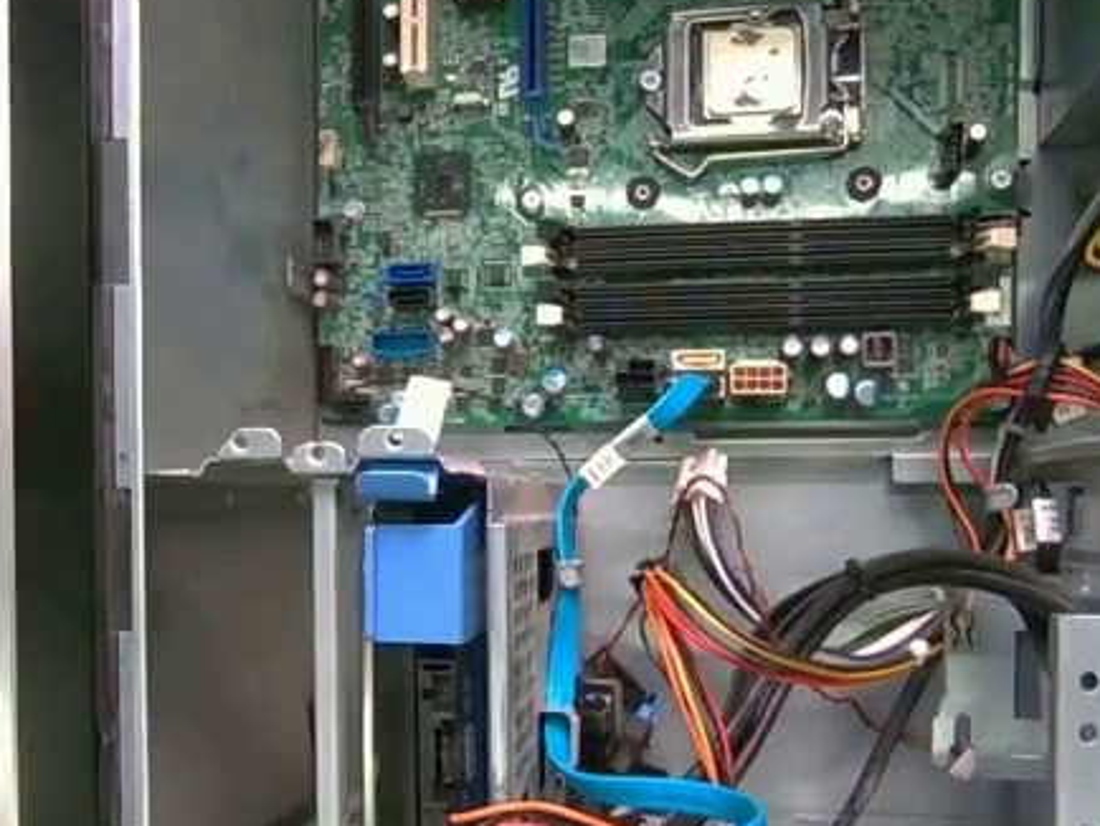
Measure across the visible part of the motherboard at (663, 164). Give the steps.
Real size ≈ 24.6 cm
Opposite edges: (318, 164), (1017, 164)
Size in the image = 1017 − 318 = 699 px
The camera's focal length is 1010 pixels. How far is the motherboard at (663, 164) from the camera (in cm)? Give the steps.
Depth = focal length × real size / size in the image = 1010 × 24.6 / 699 = 35.5 cm
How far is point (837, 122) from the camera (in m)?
0.342
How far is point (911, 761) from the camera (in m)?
0.358
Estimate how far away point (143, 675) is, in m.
0.223
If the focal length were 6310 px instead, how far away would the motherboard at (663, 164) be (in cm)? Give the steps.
Depth = focal length × real size / size in the image = 6310 × 24.6 / 699 = 222.1 cm
